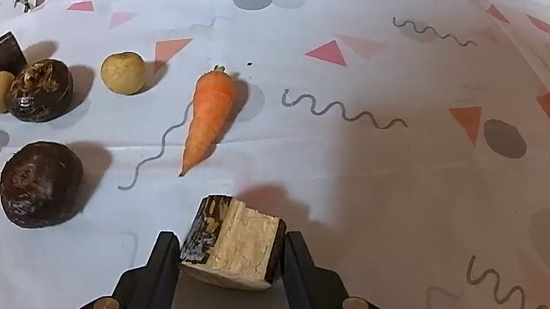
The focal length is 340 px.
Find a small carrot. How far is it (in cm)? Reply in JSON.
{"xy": [213, 95], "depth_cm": 17.0}
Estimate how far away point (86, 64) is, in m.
0.224
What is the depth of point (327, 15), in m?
0.232
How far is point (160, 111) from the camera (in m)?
0.186
